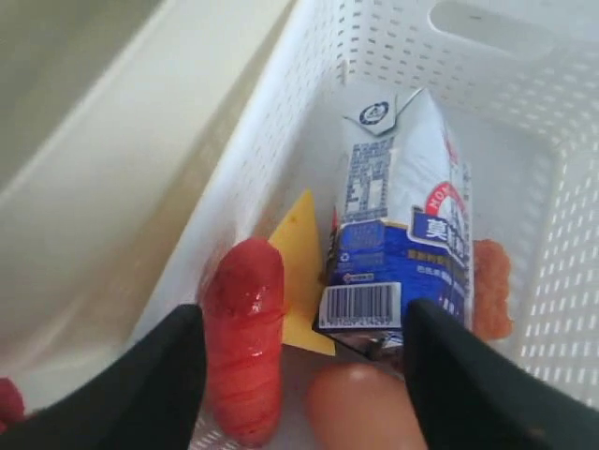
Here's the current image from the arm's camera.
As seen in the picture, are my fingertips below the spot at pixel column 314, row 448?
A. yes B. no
B. no

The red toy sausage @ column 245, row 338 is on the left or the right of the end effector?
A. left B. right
A. left

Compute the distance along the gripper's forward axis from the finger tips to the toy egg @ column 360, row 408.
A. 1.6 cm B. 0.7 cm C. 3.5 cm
C. 3.5 cm

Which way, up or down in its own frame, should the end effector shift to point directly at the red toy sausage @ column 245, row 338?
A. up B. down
B. down

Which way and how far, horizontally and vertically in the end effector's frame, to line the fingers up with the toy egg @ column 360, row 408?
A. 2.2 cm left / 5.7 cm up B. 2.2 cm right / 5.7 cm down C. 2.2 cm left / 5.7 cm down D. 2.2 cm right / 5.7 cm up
B. 2.2 cm right / 5.7 cm down

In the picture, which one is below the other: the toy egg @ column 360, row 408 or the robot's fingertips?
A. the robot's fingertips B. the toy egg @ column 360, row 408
B. the toy egg @ column 360, row 408

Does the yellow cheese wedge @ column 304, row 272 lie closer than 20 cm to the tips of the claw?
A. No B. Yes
B. Yes

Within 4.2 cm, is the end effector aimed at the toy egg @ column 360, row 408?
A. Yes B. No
B. No

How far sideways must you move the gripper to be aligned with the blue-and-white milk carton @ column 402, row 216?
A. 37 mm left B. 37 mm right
B. 37 mm right

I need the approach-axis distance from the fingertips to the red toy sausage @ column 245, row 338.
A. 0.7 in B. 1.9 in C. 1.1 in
C. 1.1 in

